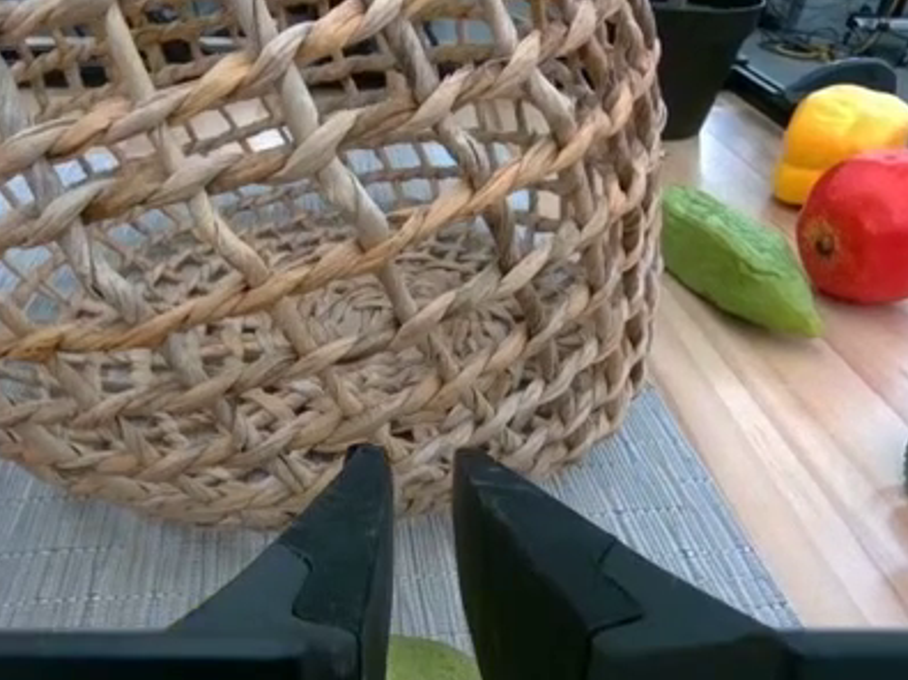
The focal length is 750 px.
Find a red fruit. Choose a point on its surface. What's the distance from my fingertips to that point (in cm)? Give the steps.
Where the fingertips would meet: pixel (431, 470), depth ~ 10.9 cm
Red fruit: pixel (888, 217), depth ~ 35.3 cm
Forward = object depth - fingertip depth = 35.3 - 10.9 = 24.4 cm
Right of the fingertips ~ 24.2 cm
Down from the fingertips ~ -7.8 cm
Total distance = sqrt(forward**2 + right**2 + down**2) = sqrt(24.4**2 + 24.2**2 + (-7.8)**2) = 35.2 cm
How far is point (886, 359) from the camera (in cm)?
34.4
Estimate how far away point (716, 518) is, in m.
0.262
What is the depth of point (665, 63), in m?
0.549
